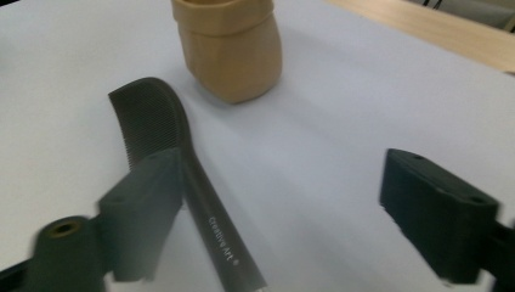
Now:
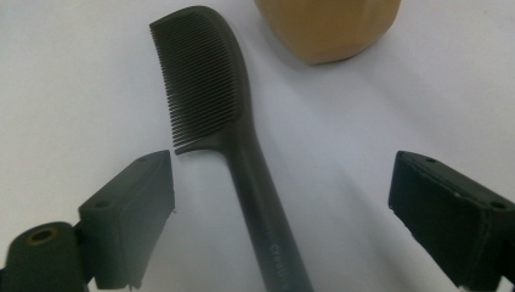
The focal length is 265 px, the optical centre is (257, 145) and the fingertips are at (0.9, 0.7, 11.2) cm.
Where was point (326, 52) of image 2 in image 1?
[240, 92]
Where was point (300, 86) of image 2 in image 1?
[228, 120]
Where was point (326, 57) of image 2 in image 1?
[241, 96]
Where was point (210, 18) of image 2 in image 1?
[156, 84]
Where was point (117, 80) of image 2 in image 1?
[80, 136]
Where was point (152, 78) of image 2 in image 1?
[110, 130]
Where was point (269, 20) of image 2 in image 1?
[198, 78]
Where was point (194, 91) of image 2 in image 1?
[146, 132]
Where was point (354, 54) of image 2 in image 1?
[261, 92]
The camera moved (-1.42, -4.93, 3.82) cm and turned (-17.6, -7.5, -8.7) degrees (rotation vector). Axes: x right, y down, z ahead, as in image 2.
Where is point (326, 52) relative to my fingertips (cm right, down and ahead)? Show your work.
Match in image 1: (240, 92)
Lens distortion: small
Corrected for the turn = (240, 92) rotated by (17.6, 7.5, 8.7) degrees = (291, -1)
Parallax in y = -1 - 52 = -53 px
Pixels from centre = -1 - 145 = -146 px
Depth = (focal length * move down - pixels from centre * move ahead) / parallax = (265 * (-4.93) - (-146) * 3.82) / (-53) = (-1306.45 - (-557.72)) / (-53) = -748.73 / (-53) = 14.1 cm
Right of the camera = (x - centre x) * depth / focal length = (326 - 257) * 14.1 / 265 = 3.7 cm
Down from the camera = (y - centre y) * depth / focal length = (52 - 145) * 14.1 / 265 = -4.9 cm
From the fingertips = (right, down, depth) - fingertips = (3.7, -4.9, 14.1) - (0.9, 0.7, 11.2) = (2.8, -5.6, 2.9) cm
Between the fingers? no
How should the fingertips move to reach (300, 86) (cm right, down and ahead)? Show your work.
Match in image 1: (228, 120)
Lens distortion: small
Corrected for the turn = (228, 120) rotated by (17.6, 7.5, 8.7) degrees = (273, 31)
Parallax in y = 31 - 86 = -55 px
Pixels from centre = 31 - 145 = -114 px
Depth = (focal length * move down - pixels from centre * move ahead) / parallax = (265 * (-4.93) - (-114) * 3.82) / (-55) = (-1306.45 - (-435.48)) / (-55) = -870.97 / (-55) = 15.8 cm
Right of the camera = (x - centre x) * depth / focal length = (300 - 257) * 15.8 / 265 = 2.6 cm
Down from the camera = (y - centre y) * depth / focal length = (86 - 145) * 15.8 / 265 = -3.5 cm
From the fingertips = (right, down, depth) - fingertips = (2.6, -3.5, 15.8) - (0.9, 0.7, 11.2) = (1.7, -4.2, 4.6) cm
Between the fingers? no
